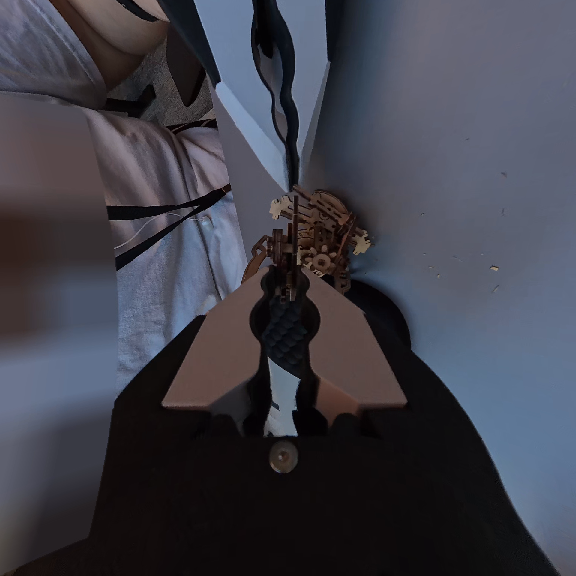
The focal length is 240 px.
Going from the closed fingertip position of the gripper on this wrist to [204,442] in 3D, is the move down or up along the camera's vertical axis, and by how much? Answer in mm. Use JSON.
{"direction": "down", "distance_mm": 47}

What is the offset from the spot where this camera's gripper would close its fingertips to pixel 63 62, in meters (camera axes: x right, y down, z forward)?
(-0.257, -0.246, 0.125)

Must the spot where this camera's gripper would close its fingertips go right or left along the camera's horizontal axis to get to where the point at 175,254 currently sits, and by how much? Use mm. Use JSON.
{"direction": "left", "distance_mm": 143}

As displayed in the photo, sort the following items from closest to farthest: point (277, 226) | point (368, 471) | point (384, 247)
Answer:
point (368, 471)
point (384, 247)
point (277, 226)

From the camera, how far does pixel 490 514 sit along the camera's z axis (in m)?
0.045

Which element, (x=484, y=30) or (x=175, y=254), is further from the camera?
(x=175, y=254)

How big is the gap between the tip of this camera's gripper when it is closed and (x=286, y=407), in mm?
282

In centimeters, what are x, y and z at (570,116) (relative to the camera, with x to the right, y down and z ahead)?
(11.5, -7.0, 9.8)

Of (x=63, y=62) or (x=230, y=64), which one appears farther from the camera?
(x=63, y=62)

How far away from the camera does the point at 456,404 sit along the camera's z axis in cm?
6.4

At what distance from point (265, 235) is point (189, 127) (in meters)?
0.396

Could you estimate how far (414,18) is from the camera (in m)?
0.120

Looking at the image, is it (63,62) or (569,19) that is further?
(63,62)

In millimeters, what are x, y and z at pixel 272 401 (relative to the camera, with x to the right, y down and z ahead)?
(-24, 178, 380)

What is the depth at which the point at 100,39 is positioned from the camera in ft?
0.957

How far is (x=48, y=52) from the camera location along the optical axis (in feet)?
0.872

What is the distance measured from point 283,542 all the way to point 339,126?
0.199 meters

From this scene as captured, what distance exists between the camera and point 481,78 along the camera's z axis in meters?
0.111

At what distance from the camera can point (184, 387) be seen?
6.8 cm

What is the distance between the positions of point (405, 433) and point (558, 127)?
0.460 ft

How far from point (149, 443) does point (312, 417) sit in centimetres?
24.9

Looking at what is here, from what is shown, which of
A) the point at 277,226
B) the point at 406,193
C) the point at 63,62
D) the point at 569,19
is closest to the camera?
the point at 569,19

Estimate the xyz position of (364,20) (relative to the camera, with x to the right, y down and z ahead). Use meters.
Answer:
(0.043, -0.148, 0.134)

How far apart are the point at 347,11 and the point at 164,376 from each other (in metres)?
0.208

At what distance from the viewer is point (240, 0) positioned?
0.339 ft

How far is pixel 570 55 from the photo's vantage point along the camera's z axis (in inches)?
3.68

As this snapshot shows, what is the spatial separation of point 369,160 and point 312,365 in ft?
0.472
